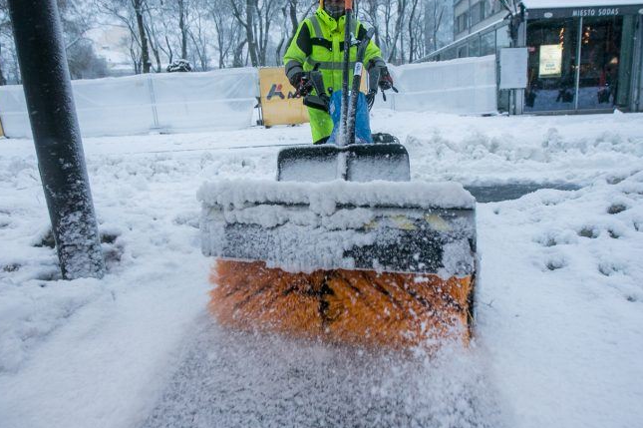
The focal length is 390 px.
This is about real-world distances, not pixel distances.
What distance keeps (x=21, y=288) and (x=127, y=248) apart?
0.73 metres

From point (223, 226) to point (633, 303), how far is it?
2170mm

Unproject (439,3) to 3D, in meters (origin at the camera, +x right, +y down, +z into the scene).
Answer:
(13.41, -23.80, 41.30)

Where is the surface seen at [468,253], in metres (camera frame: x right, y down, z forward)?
(0.55, 0.15, 1.43)

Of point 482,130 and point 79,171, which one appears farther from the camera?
point 482,130

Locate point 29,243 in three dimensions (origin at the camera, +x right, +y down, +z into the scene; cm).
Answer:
(-210, 20, 301)

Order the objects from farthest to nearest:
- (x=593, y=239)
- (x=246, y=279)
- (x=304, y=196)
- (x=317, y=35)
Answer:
(x=317, y=35)
(x=593, y=239)
(x=246, y=279)
(x=304, y=196)

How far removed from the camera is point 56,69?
2279 mm

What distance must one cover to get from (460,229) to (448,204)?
106mm

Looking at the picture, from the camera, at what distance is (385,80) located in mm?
3261

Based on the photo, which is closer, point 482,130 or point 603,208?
point 603,208

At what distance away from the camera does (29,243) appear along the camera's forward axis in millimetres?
3008

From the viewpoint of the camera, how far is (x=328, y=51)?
132 inches

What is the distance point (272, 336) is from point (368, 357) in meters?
0.49

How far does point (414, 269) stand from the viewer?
151cm

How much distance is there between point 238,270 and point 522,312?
61.0 inches

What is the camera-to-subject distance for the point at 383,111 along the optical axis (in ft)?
48.0

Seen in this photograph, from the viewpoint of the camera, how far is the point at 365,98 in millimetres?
3545

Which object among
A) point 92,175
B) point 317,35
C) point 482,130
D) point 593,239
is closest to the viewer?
point 593,239

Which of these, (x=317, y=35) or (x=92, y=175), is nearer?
(x=317, y=35)

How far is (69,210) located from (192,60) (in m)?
55.3

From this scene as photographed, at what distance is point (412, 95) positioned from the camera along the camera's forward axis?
568 inches

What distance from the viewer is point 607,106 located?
12.9 m
